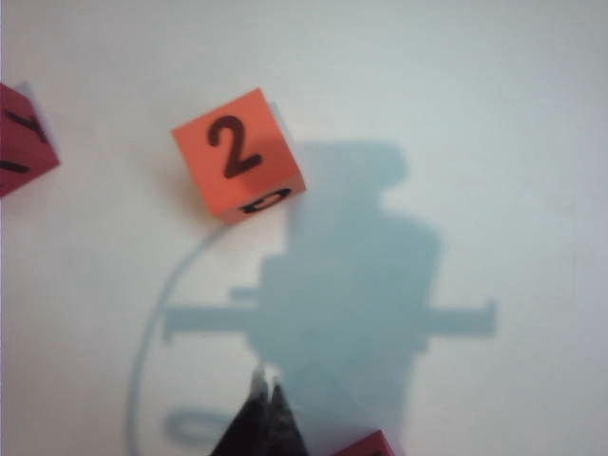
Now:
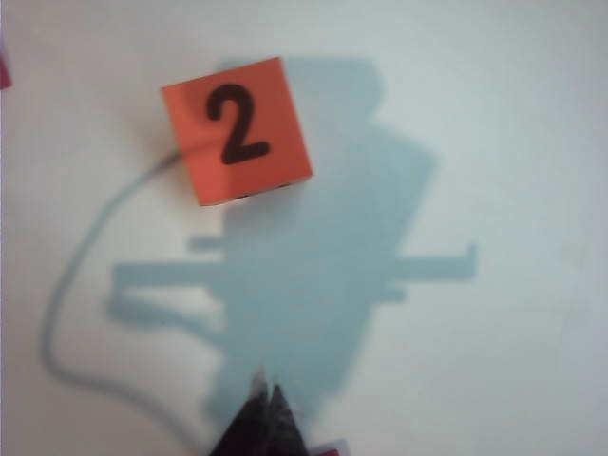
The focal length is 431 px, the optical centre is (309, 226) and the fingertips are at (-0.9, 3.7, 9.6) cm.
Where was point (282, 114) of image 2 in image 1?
[268, 130]
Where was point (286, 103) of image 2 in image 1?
[269, 120]
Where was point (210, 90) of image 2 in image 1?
[209, 124]
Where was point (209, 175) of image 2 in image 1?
[216, 189]
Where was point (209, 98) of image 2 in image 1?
[209, 130]
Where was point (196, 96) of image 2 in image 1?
[198, 131]
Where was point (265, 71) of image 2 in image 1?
[250, 101]
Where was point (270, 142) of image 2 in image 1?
[261, 153]
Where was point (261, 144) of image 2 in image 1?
[254, 157]
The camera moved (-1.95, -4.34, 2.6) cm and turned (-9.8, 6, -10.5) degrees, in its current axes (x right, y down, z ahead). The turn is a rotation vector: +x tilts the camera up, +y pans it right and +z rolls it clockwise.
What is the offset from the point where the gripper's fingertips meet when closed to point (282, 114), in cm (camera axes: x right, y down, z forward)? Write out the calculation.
Match in image 1: (268, 130)
Lens distortion: small
With the camera's turn undone = (268, 130) rotated by (9.8, -6, 10.5) degrees = (245, 36)
Shift in y = 36 - 114 = -78 px
Pixels from centre = 36 - 226 = -190 px
Depth = (focal length * move down - pixels from centre * move ahead) / shift = (431 * (-4.34) - (-190) * 2.6) / (-78) = (-1870.54 - (-494)) / (-78) = -1376.54 / (-78) = 17.6 cm
Right of the camera = (x - centre x) * depth / focal length = (282 - 309) * 17.6 / 431 = -1.1 cm
Down from the camera = (y - centre y) * depth / focal length = (114 - 226) * 17.6 / 431 = -4.6 cm
Offset = (right, down, depth) - fingertips = (-1.1, -4.6, 17.6) - (-0.9, 3.7, 9.6) = (-0.2, -8.3, 8.0) cm
Between the fingers? no
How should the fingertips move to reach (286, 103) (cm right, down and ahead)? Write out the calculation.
Match in image 1: (269, 120)
Lens distortion: small
With the camera's turn undone = (269, 120) rotated by (9.8, -6, 10.5) degrees = (248, 25)
Shift in y = 25 - 103 = -78 px
Pixels from centre = 25 - 226 = -201 px
Depth = (focal length * move down - pixels from centre * move ahead) / shift = (431 * (-4.34) - (-201) * 2.6) / (-78) = (-1870.54 - (-522.6)) / (-78) = -1347.94 / (-78) = 17.3 cm
Right of the camera = (x - centre x) * depth / focal length = (286 - 309) * 17.3 / 431 = -0.9 cm
Down from the camera = (y - centre y) * depth / focal length = (103 - 226) * 17.3 / 431 = -4.9 cm
Offset = (right, down, depth) - fingertips = (-0.9, -4.9, 17.3) - (-0.9, 3.7, 9.6) = (0.0, -8.6, 7.7) cm
Between the fingers? no
